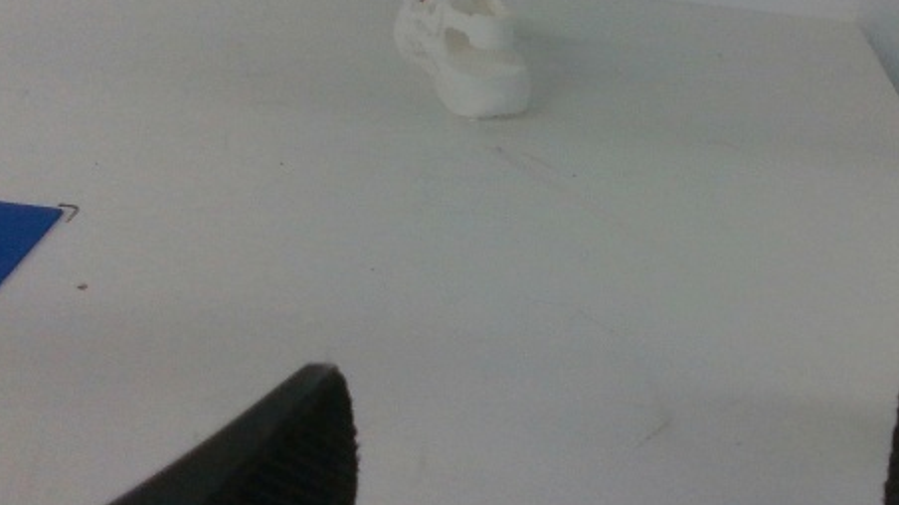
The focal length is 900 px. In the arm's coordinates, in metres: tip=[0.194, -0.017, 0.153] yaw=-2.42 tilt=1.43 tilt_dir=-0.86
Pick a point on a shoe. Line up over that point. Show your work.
Shoe: at (454, 22)
Where the gripper would land: below the picture
Gap right in the picture ≈ -0.068 m
Gap up in the picture ≈ 0.361 m
Picture right, in the arm's axes = (cos(yaw), sin(yaw)) = (cos(-2.42), sin(-2.42)) = (-0.751, -0.661)
Picture up, in the arm's axes = (-sin(yaw), cos(yaw)) = (0.661, -0.751)
Move = gap right · picture right + gap up · picture up = -0.068 · (-0.751, -0.661) + 0.361 · (0.661, -0.751) = (0.290, -0.226) m
New position = tip + move = (0.194, -0.017) + (0.290, -0.226) = (0.484, -0.243) m
Length of the move = √(0.290² + (-0.226)²) = 0.368 m
Already lined up (within 0.02 m)? 0.368 ≥ 0.02, so no
